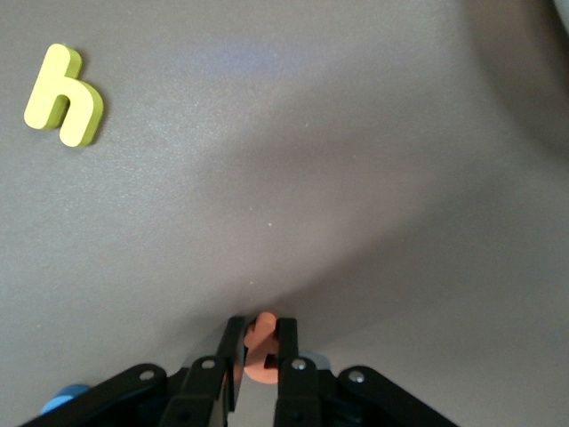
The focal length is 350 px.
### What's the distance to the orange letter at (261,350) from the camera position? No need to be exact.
15 cm

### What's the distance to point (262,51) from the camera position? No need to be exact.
13 cm

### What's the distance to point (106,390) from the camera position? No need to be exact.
10 cm

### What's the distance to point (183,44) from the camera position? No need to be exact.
13 cm

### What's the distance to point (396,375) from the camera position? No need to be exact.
16 cm

